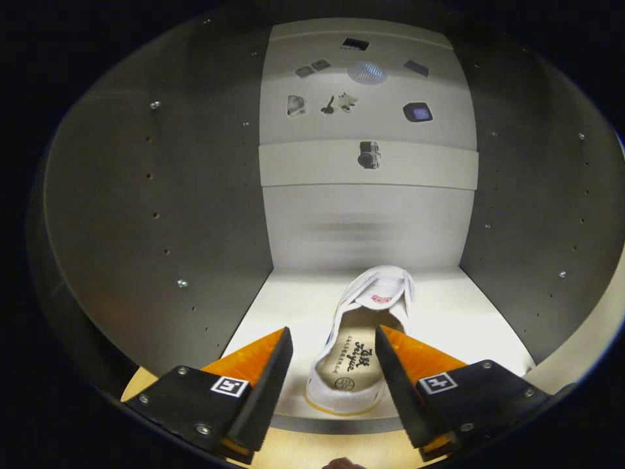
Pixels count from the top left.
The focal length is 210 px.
Query: For the point at (344, 274) and the point at (245, 297), whose distance to the camera is larger?
Result: The point at (344, 274) is further.
Query: Tell me how far into the scene the point at (222, 346) sits, measured from the camera.
Result: About 191 mm from the camera.
Query: At what distance from the camera does the point at (416, 184) appear?
Result: The point at (416, 184) sits about 284 mm away.
Query: Say which is more distant from the camera: the point at (288, 183) or the point at (175, 191).
Result: Farther: the point at (288, 183)
Query: What's the depth of the point at (446, 114) in this frame?
Result: That's 231 mm.
